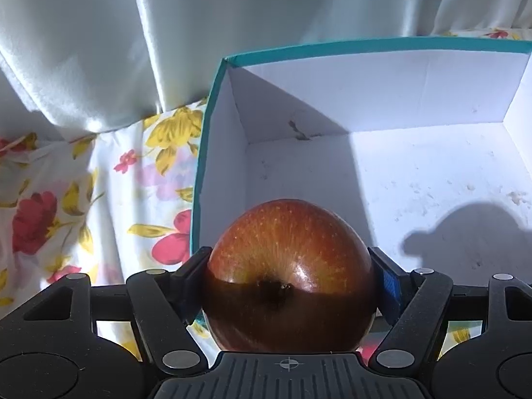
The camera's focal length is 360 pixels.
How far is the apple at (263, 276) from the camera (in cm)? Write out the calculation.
Real size: about 5.5 cm
Endpoints: (204, 276), (374, 276)
Apparent size = 374 - 204 = 170 px
Depth = focal length * real size / apparent size = 360 * 5.5 / 170 = 11.6 cm
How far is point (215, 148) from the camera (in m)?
0.25
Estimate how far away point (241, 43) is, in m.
0.37
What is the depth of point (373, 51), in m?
0.28
